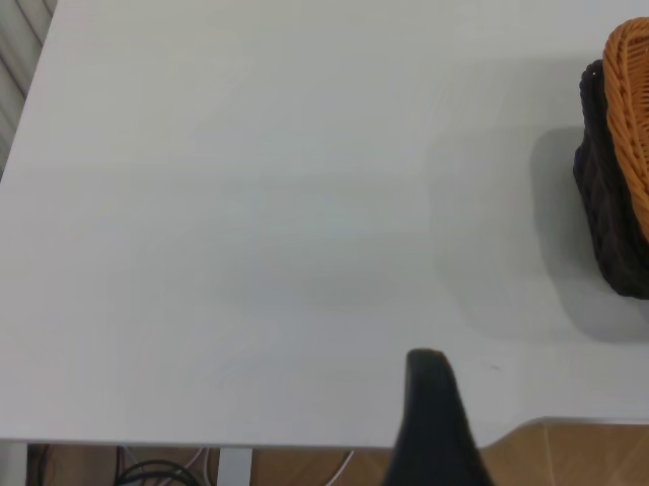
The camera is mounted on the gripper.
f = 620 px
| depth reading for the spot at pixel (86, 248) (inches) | 20.4 |
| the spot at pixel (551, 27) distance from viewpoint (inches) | 24.9 |
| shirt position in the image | not visible |
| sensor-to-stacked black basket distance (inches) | 18.0 |
